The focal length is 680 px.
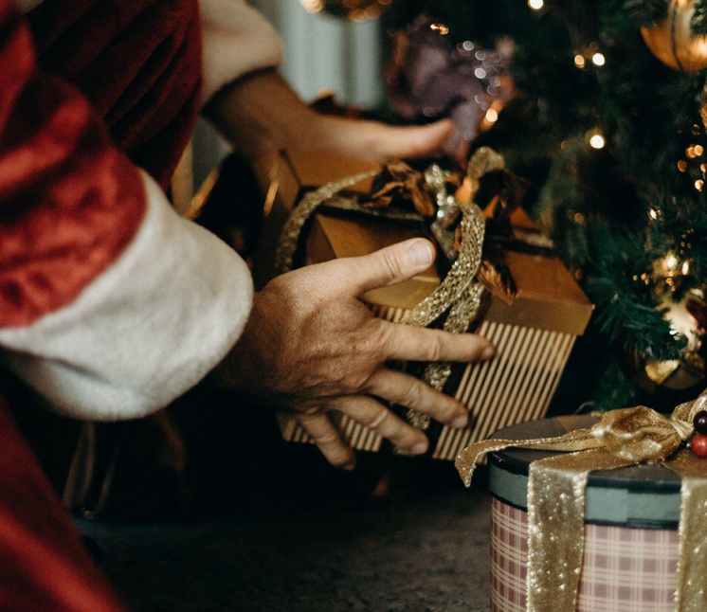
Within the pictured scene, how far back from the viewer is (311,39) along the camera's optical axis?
5.90 ft

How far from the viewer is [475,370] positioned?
675mm

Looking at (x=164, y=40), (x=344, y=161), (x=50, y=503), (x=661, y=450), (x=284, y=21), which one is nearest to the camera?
(x=50, y=503)

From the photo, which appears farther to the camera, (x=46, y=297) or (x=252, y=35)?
(x=252, y=35)

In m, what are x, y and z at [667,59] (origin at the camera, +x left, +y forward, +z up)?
(-0.31, 0.68, 0.24)

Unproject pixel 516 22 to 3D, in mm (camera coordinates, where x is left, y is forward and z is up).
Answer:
(-293, 1229, 511)

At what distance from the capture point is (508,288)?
0.62 m

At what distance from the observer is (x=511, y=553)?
473mm

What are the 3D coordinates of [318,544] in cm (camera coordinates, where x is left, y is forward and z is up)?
(4, 76, -26)

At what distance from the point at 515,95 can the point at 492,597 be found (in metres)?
0.73

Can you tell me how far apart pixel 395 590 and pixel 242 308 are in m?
0.35

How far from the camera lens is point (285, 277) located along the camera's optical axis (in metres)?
0.60

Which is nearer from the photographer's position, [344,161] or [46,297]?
[46,297]

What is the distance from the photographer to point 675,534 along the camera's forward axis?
0.42 metres

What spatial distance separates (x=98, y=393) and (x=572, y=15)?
791mm

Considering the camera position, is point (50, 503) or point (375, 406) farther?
point (375, 406)

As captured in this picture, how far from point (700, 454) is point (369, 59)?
1.59 metres

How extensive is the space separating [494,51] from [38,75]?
0.82 meters

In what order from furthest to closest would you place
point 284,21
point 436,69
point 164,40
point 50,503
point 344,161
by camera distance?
point 284,21 > point 436,69 > point 344,161 > point 164,40 > point 50,503

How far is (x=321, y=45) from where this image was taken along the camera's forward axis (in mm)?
1808

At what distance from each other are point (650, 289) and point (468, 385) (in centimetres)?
20

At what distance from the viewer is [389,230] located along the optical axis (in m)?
0.67

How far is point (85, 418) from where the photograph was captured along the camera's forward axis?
0.44m
